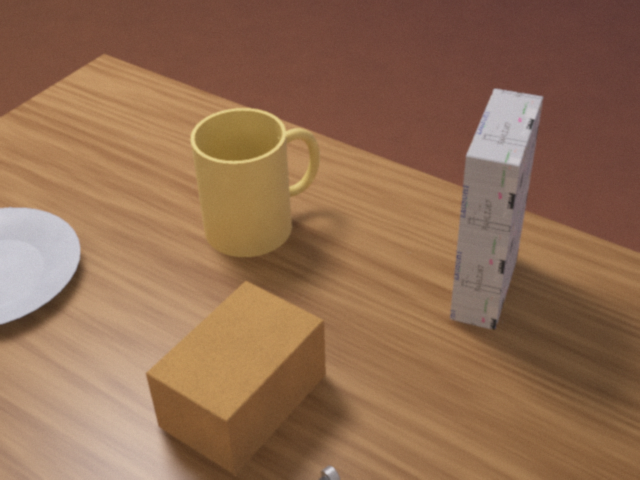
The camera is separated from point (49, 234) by 83 cm.
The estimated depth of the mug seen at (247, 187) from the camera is 77 cm.
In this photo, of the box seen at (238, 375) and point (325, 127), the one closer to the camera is the box seen at (238, 375).
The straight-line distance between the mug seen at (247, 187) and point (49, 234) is 20 cm.
